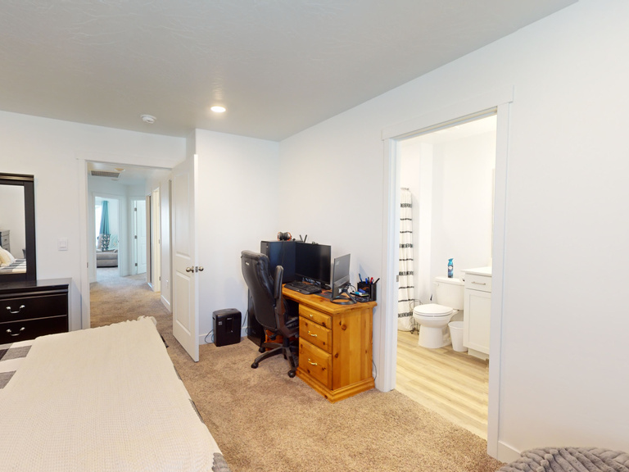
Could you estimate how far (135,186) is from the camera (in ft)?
25.1

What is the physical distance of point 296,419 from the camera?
2200 millimetres

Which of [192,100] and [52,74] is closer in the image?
[52,74]

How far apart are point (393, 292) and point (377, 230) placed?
53 centimetres

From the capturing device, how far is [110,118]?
2917mm

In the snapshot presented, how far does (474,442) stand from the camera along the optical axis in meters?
2.06

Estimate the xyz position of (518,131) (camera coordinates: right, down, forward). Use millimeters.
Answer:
(1119, -581, 1823)

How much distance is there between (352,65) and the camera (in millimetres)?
2120

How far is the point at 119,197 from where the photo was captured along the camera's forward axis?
763 cm

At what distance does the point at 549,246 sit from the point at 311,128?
7.98 ft

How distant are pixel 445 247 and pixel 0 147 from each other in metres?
5.01

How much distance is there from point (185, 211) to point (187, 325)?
1236mm

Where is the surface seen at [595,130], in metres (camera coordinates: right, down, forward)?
(1.31, -0.50, 1.58)

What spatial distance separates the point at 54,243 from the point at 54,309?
0.75m

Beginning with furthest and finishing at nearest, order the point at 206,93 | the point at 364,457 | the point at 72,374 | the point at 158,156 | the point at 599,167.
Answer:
1. the point at 158,156
2. the point at 206,93
3. the point at 364,457
4. the point at 599,167
5. the point at 72,374

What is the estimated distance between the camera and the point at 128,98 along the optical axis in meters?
2.47

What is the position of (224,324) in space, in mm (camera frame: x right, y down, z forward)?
(-1051, 1021, 3449)

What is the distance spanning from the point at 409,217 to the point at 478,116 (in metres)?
2.14

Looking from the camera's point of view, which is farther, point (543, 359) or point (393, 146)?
point (393, 146)

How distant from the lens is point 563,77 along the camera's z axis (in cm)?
167

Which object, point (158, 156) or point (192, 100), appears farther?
point (158, 156)

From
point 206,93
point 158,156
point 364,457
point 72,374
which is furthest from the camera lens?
point 158,156

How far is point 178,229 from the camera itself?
352 centimetres
